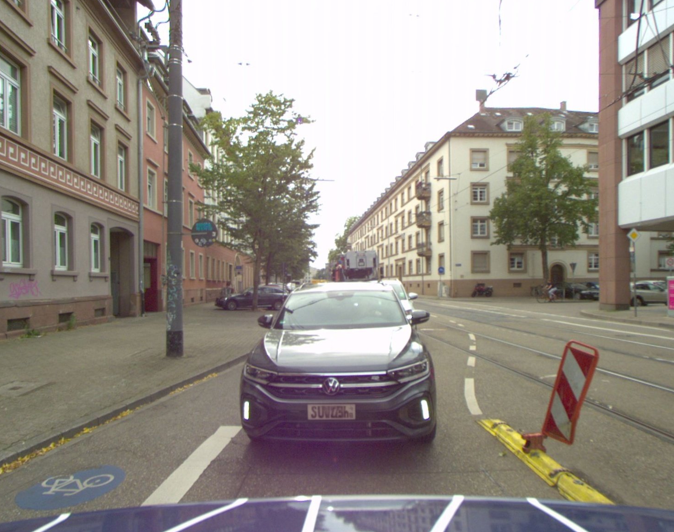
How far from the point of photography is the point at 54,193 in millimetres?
11764

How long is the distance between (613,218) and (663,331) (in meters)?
7.56

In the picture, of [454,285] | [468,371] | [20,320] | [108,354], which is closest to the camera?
[468,371]

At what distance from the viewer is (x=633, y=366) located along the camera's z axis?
806cm

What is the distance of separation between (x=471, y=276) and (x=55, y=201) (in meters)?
34.5

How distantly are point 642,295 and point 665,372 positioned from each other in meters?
20.4

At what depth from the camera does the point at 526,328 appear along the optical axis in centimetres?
1440

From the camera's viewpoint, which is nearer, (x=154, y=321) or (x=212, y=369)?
(x=212, y=369)

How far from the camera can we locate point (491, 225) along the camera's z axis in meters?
39.7

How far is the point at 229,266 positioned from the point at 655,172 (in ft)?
111

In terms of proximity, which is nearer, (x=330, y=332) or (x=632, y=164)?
(x=330, y=332)

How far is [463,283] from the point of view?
39.3 meters

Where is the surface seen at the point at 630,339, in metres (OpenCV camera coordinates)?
(7.83, 2.02, 11.58)

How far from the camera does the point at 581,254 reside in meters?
40.4

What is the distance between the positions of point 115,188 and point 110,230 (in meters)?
1.68

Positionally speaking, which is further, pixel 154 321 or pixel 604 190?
pixel 604 190

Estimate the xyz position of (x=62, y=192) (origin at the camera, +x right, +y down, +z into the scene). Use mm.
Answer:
(-8208, -2161, 12234)

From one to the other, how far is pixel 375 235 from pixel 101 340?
232 feet

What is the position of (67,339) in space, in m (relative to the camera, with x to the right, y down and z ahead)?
(-7.31, 2.01, 10.91)

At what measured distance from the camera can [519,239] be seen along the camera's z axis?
39.9 metres

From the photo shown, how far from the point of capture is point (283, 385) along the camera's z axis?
3324mm

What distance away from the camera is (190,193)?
88.4 feet

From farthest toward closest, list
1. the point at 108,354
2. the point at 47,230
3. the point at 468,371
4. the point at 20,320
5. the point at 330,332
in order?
1. the point at 47,230
2. the point at 20,320
3. the point at 108,354
4. the point at 468,371
5. the point at 330,332
